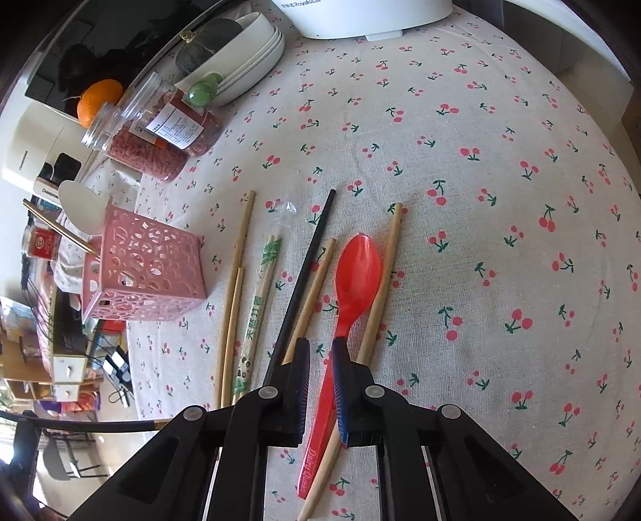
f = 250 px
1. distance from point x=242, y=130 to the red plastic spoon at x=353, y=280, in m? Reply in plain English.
approx 0.21m
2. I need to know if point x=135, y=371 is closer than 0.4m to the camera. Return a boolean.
true
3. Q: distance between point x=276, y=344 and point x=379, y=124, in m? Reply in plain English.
That's roughly 0.17m.
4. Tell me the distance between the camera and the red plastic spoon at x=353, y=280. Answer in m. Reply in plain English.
Roughly 0.13m.
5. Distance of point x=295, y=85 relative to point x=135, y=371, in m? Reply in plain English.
I'd say 0.40m.
